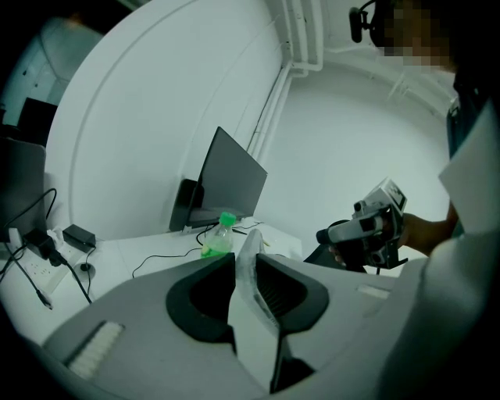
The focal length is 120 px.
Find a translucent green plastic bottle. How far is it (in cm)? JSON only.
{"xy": [217, 244], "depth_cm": 20.7}
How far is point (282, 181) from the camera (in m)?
1.222
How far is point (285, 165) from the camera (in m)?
1.212
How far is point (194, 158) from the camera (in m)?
0.556
